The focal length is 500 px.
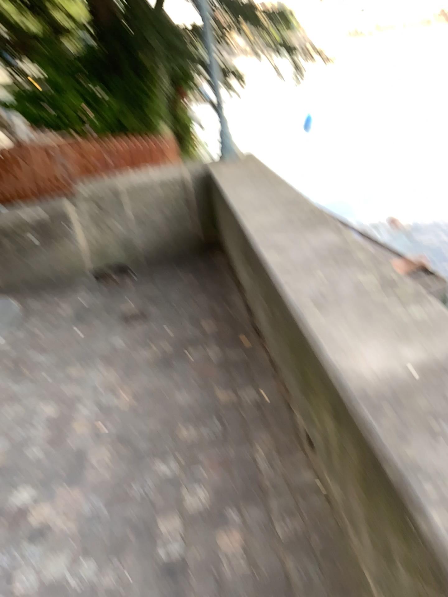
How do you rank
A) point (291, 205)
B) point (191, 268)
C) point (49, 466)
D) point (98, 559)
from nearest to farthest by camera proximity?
point (98, 559)
point (49, 466)
point (291, 205)
point (191, 268)

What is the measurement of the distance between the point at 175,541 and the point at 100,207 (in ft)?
10.3

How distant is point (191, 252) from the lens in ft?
15.0

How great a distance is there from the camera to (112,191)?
4.28 metres

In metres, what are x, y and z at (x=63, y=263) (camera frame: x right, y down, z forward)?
(-1.44, -0.29, 4.43)

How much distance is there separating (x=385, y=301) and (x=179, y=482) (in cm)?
111

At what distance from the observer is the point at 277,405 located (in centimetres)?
236

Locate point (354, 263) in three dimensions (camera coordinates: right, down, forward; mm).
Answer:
(493, -126, 1901)

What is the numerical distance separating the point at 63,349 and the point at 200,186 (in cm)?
187

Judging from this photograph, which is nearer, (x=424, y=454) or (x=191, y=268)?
(x=424, y=454)

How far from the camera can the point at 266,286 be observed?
2.08 meters

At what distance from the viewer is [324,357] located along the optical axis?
141 cm

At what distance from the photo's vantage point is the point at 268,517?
1802 millimetres

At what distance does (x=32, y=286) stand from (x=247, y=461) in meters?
3.05

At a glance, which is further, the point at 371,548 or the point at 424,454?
the point at 371,548

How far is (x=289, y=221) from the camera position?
2.49 m

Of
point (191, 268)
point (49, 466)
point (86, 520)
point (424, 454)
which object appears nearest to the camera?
point (424, 454)

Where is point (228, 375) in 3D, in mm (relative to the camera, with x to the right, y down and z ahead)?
(20, 421, 2672)

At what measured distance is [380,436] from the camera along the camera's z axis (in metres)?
1.11

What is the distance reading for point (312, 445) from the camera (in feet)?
6.31

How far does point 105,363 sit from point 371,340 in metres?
1.99

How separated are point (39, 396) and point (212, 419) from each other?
1.09 meters

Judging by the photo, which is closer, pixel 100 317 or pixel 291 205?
pixel 291 205
